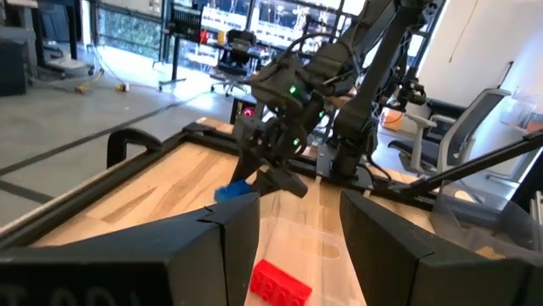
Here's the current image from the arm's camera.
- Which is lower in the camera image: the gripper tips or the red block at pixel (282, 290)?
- The red block at pixel (282, 290) is lower in the camera image.
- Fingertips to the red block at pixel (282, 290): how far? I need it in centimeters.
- That's about 21.1 centimeters.
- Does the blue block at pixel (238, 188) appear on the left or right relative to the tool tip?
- The answer is left.
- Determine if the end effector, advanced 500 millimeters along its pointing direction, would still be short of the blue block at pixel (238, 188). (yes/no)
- No
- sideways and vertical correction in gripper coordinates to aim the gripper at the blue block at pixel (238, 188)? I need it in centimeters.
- It's 7.0 centimeters left and 15.1 centimeters down.
